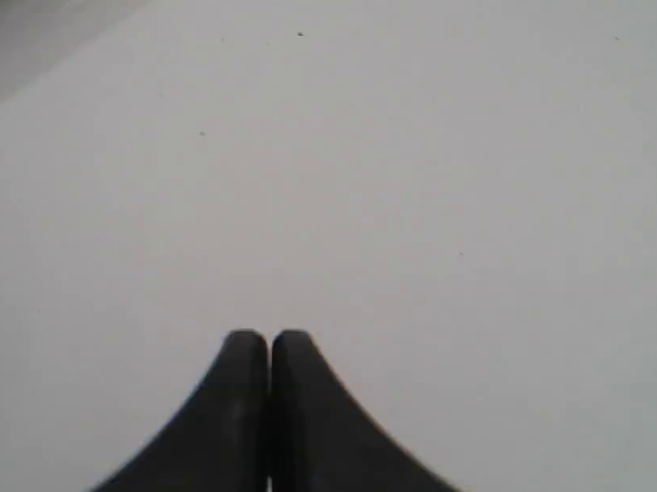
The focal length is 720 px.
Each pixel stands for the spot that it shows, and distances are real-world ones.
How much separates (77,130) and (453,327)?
167mm

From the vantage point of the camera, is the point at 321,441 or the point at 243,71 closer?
the point at 321,441

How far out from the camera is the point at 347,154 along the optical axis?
0.939 ft

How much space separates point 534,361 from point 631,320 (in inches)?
1.59

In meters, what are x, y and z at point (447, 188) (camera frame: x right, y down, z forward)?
(0.046, -0.023, 0.289)

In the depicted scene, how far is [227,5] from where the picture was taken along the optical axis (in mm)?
281

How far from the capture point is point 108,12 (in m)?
0.278

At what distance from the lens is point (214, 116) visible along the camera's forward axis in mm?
282

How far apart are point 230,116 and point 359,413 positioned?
210mm

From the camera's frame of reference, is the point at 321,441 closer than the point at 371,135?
Yes

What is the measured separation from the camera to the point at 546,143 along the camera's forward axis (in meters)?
0.291

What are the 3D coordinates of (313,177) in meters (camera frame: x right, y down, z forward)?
(-0.006, -0.027, 0.285)

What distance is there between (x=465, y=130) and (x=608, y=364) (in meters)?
0.106

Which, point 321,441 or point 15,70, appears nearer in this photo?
point 321,441

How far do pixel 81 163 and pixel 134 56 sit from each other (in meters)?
0.047

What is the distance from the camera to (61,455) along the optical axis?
11.06 inches

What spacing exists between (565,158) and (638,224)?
3.8 cm

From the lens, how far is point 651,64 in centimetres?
29.4

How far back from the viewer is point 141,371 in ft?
0.926

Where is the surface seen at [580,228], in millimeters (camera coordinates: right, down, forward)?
(98, -7, 293)

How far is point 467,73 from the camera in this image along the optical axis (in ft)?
0.947
